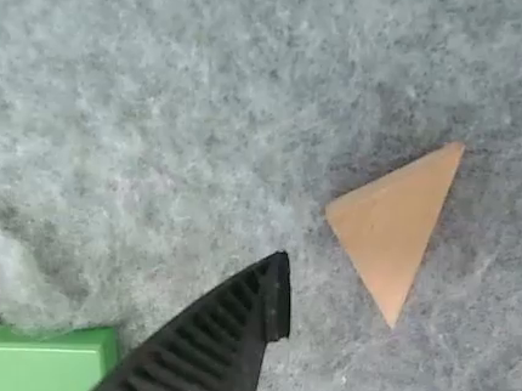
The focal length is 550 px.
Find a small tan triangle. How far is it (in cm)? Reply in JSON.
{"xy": [397, 215], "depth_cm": 12.4}
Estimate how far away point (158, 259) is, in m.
0.135
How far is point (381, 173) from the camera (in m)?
0.130
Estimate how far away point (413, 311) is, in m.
0.141
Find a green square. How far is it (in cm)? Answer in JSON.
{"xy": [32, 374], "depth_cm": 13.4}
